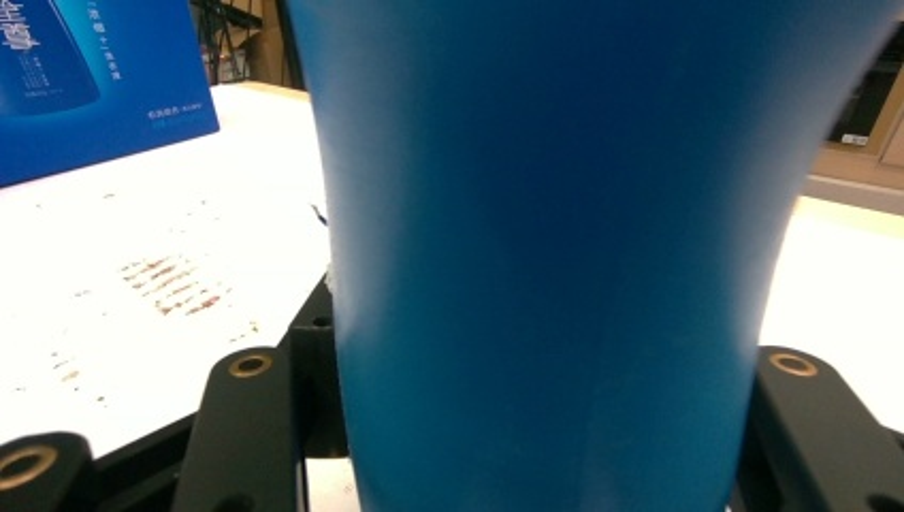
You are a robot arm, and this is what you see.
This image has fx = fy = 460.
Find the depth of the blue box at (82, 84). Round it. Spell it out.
Thirty-six centimetres
